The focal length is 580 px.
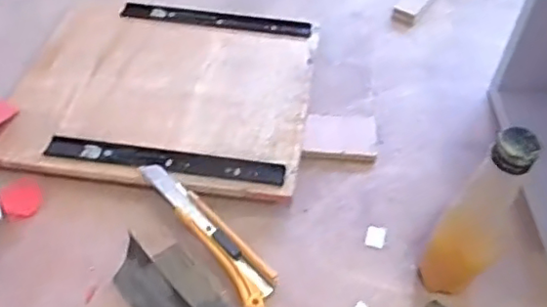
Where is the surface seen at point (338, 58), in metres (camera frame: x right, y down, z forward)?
(0.083, -0.122, 0.745)

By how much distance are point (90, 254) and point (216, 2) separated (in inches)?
15.23

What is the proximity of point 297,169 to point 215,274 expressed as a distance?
135mm

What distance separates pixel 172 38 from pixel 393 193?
33.2 centimetres

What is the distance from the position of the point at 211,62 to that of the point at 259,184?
19.3 centimetres

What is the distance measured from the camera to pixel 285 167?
591 millimetres

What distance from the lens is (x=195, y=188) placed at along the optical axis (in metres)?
0.58

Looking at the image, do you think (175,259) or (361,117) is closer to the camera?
(175,259)

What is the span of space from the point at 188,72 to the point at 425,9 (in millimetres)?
330

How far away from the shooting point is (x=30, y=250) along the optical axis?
55.8 centimetres

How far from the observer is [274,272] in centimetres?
53.1

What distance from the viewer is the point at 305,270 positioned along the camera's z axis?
0.55 metres

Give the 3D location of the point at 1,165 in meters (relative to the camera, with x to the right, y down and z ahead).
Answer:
(-0.273, 0.012, 0.601)

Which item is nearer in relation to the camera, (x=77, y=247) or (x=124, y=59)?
(x=77, y=247)

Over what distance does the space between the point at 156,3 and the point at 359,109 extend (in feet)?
1.02

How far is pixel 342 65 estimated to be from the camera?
73.5cm

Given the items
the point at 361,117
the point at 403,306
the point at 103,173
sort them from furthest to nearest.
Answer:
the point at 361,117, the point at 103,173, the point at 403,306

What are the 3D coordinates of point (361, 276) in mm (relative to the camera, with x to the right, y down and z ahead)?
(83, 116, 545)

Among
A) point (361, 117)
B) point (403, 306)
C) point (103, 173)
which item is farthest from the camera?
point (361, 117)

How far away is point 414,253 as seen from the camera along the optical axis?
565 millimetres

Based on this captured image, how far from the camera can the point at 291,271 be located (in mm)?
544

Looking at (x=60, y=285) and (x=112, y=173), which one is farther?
(x=112, y=173)

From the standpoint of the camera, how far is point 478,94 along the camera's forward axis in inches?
27.21
